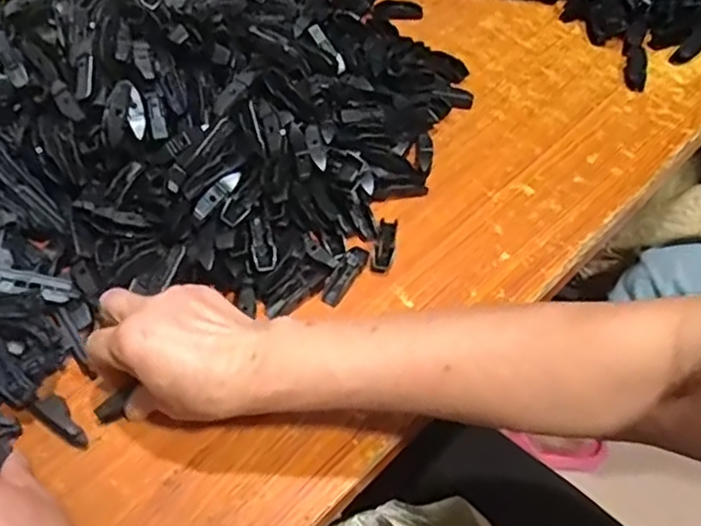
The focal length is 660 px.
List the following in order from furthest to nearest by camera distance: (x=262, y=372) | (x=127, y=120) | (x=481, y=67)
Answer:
1. (x=481, y=67)
2. (x=127, y=120)
3. (x=262, y=372)

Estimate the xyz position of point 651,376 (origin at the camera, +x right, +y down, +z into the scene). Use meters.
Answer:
(0.144, 0.054, 0.323)

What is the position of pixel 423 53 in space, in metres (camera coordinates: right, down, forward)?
(0.074, -0.211, 0.669)

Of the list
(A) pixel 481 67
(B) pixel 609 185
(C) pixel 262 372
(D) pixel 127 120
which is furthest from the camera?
(A) pixel 481 67

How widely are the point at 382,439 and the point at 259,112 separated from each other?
27.4 cm

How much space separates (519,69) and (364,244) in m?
0.276

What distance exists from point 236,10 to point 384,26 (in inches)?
7.20

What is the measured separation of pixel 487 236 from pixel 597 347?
21.7 centimetres

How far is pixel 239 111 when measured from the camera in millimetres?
527

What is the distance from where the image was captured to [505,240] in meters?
0.537

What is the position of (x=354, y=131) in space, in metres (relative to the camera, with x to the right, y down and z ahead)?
(0.004, -0.114, 0.574)

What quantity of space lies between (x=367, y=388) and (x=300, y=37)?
36.9 centimetres

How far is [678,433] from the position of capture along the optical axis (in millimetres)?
338

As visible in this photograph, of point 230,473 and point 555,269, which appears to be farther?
point 555,269

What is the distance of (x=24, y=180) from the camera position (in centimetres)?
51.0

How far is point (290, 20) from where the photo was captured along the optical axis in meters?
0.622

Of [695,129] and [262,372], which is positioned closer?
[262,372]

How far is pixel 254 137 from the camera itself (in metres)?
0.530

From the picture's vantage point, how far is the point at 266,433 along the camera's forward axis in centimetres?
43.8

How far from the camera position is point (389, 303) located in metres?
0.502

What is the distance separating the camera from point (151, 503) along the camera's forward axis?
40.7cm

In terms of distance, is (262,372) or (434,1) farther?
(434,1)

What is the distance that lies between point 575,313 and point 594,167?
282 millimetres
